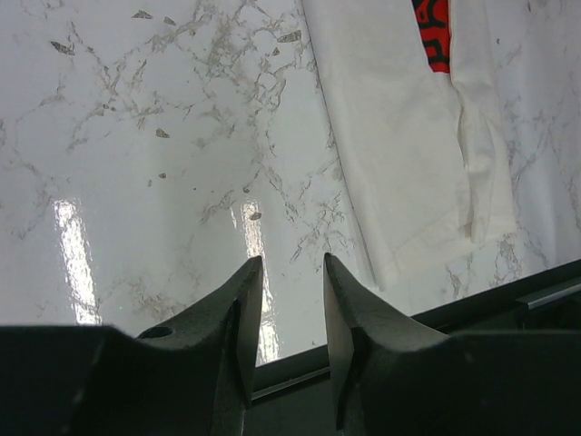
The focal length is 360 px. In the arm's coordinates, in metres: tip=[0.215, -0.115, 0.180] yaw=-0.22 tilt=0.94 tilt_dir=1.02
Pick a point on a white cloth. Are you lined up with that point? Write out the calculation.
White cloth: pixel (418, 131)
Spot straight below the gripper: (212, 240)
Offset right in the image ≈ 0.228 m
Offset up in the image ≈ 0.113 m
Image right, in the arm's axes = (cos(yaw), sin(yaw)) = (cos(-0.22), sin(-0.22)) = (0.976, -0.218)
Image up, in the arm's axes = (-sin(yaw), cos(yaw)) = (0.218, 0.976)
Move = offset right * image right + offset up * image up = 0.228 * (0.976, -0.218) + 0.113 * (0.218, 0.976) = (0.247, 0.061) m
Goal = tip + move = (0.215, -0.115) + (0.247, 0.061) = (0.462, -0.054) m
Distance to move = sqrt(0.247^2 + 0.061^2) = 0.254 m
Lined up (within 0.02 m)? 0.254 >= 0.02, so no
